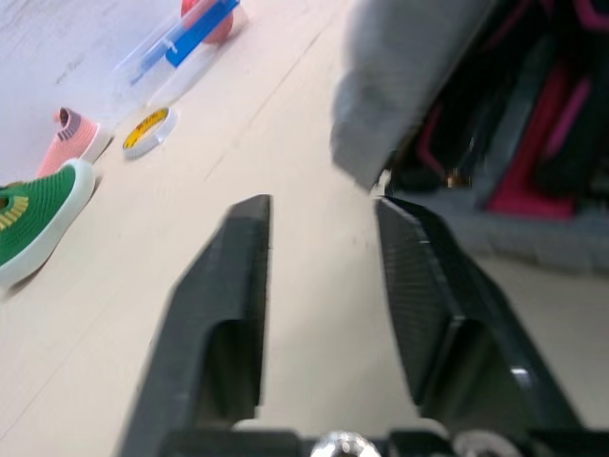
So how much further back is the spot at pixel (40, 131) than the spot at pixel (439, 418), then? In cm, please. Reply in plain English. 46.1 centimetres.
What's the spatial distance between the spot at pixel (56, 207) and the spot at pixel (29, 24)? In cm, please. Reply in plain English. 29.7 centimetres
Depth to the spot at pixel (482, 201), please. In cm, please. Reply in plain English. 11.5 centimetres.
Does the spot at pixel (56, 207) lie beyond 30 centimetres of the camera? Yes
What is the direct line distance between the spot at pixel (36, 235) and the spot at pixel (88, 188)? In cm, please. Reply in plain English. ~8.5 centimetres
